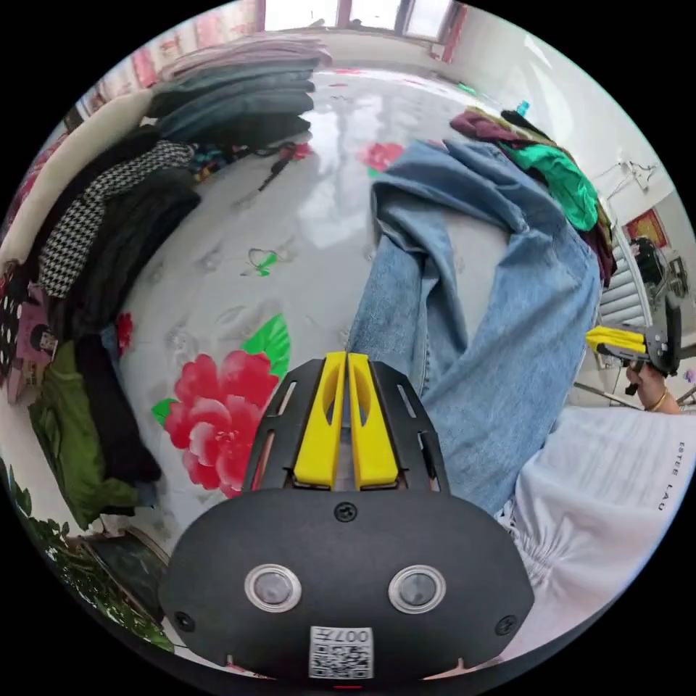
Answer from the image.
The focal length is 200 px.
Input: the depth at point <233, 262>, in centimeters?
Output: around 24.2 centimeters
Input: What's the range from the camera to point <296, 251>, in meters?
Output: around 0.250 meters
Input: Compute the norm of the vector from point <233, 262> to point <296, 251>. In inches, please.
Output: around 3.6 inches
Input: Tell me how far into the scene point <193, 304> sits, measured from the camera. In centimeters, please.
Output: around 23.1 centimeters
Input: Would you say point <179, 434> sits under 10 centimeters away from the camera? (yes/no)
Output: no
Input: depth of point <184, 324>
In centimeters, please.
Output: around 22.7 centimeters
